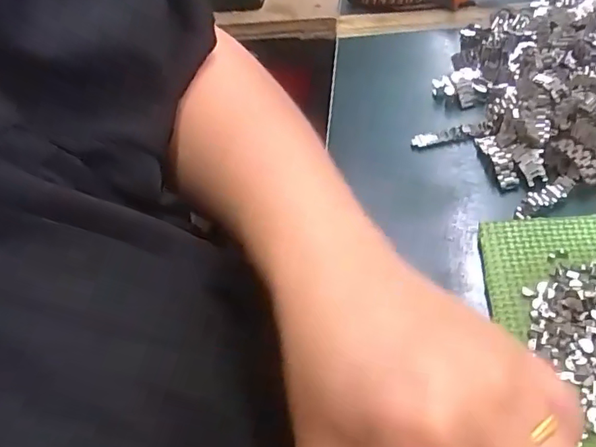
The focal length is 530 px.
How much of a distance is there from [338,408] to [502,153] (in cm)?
22.8

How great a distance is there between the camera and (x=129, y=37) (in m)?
0.26

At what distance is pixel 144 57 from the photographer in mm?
265

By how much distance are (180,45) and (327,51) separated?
12.09 inches

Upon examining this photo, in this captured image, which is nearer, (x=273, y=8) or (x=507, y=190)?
(x=507, y=190)

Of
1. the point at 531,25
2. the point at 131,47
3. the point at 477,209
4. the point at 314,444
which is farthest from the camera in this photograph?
the point at 531,25

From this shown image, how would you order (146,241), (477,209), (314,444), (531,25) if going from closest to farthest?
(314,444), (146,241), (477,209), (531,25)

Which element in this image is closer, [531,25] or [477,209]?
[477,209]

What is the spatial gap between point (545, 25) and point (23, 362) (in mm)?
396

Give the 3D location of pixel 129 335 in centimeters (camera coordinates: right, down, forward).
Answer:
(-5.0, 3.5, 18.0)

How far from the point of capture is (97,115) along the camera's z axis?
0.24 m

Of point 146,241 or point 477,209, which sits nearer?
point 146,241

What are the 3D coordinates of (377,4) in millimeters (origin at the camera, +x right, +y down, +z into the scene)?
(80, -215, 508)

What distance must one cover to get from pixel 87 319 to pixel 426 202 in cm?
21.7

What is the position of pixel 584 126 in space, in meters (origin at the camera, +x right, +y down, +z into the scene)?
(0.183, -0.063, 0.305)

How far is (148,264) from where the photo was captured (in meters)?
0.20

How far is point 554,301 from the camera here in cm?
24.7

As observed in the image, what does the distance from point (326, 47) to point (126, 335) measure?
1.473ft

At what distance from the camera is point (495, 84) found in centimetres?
37.7

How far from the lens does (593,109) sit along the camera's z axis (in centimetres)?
30.2

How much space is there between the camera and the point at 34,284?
176mm

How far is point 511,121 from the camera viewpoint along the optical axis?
332 millimetres

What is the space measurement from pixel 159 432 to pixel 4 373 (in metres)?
0.04
